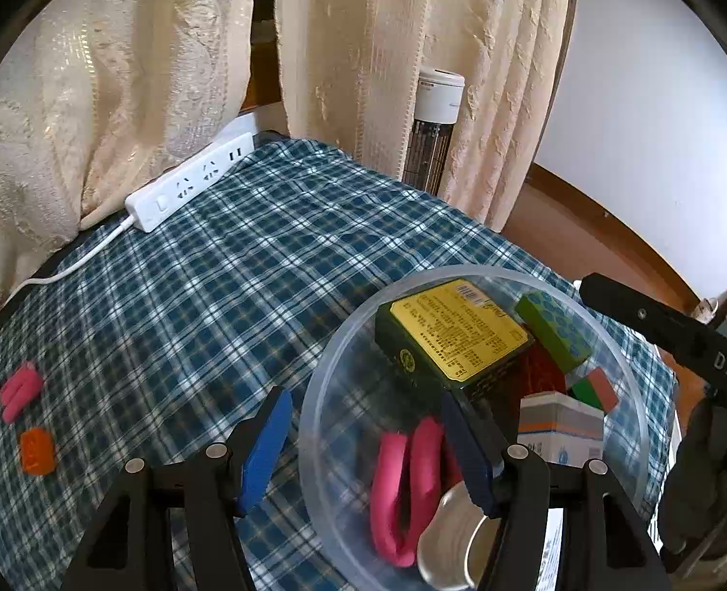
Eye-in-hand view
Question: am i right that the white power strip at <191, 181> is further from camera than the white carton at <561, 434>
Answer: Yes.

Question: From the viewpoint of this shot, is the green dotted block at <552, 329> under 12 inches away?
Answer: Yes.

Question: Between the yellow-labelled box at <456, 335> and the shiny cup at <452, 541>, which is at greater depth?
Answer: The yellow-labelled box, by depth.

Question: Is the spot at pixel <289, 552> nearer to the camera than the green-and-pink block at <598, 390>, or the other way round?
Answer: I'd say the spot at pixel <289, 552>.

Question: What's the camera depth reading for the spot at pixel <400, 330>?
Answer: Roughly 6.1 inches.

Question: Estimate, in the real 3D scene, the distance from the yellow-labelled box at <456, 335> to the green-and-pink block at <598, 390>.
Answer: 4.2 inches

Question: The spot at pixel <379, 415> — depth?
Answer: Its depth is about 6.4 inches.

